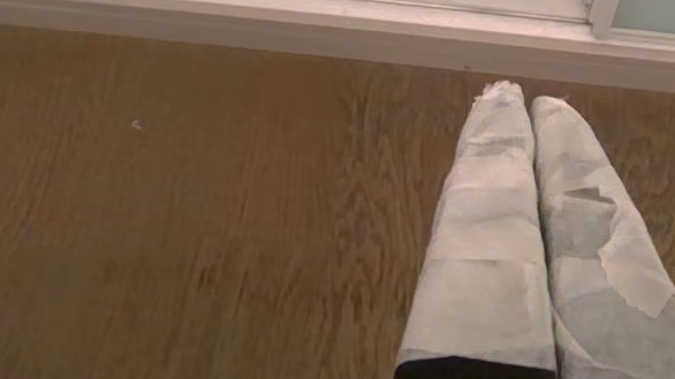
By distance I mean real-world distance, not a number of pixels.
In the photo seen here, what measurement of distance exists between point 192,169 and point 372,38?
0.239 metres

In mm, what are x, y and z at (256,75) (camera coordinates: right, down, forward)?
(-88, -130, 863)

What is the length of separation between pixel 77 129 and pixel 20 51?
131mm

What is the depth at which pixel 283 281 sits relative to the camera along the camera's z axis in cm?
76.6

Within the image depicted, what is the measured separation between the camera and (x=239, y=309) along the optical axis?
2.497ft

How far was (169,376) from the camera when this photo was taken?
0.742 m

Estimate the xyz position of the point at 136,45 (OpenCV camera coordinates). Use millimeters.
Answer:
(-225, -166, 894)

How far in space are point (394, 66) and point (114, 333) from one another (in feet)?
1.316

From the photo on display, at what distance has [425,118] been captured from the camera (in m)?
0.820

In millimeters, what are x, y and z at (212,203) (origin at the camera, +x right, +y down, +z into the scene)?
(-125, 13, 807)

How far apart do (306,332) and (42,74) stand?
1.403 feet

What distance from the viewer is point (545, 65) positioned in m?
0.800

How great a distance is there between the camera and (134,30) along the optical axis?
2.915 feet

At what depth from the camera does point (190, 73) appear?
87.3 centimetres

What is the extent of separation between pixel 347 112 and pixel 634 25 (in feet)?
1.056

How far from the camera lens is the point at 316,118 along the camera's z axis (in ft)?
2.737

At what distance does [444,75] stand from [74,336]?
463 mm

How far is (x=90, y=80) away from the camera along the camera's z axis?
882mm
